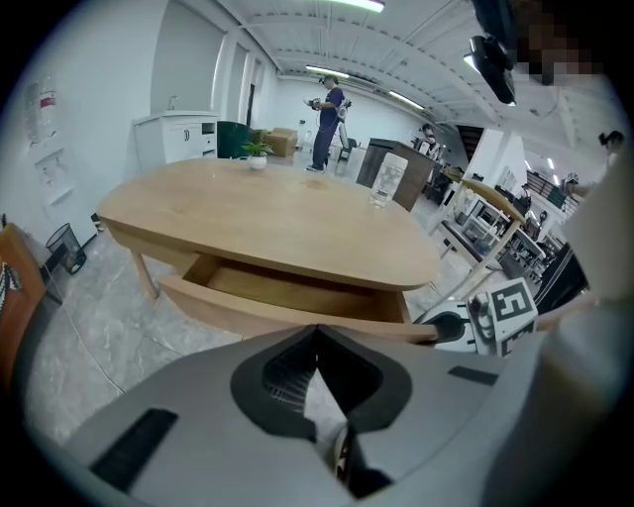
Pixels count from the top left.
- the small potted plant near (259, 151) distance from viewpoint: 396 mm
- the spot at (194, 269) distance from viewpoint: 188 mm
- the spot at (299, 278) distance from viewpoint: 288 mm
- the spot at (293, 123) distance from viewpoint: 4079 mm
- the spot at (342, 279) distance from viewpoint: 185 mm
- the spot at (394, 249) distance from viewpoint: 254 mm
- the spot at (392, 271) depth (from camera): 205 mm
